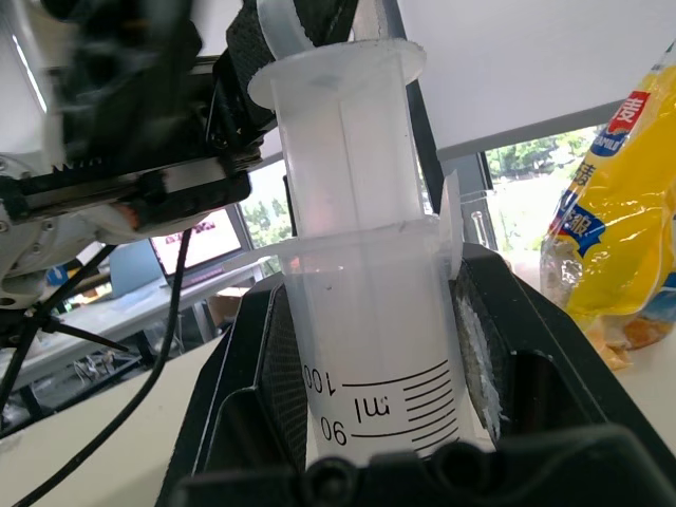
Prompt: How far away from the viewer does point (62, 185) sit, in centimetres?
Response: Estimated at 10.3 centimetres.

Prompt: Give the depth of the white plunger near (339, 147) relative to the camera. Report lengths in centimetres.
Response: Close to 7.9 centimetres.

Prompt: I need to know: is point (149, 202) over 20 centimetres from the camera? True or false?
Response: False.

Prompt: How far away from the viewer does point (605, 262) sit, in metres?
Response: About 0.238 metres from the camera.

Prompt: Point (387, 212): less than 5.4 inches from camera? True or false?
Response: True.

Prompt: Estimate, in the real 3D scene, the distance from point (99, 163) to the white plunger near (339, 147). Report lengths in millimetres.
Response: Somewhere around 67 millimetres.

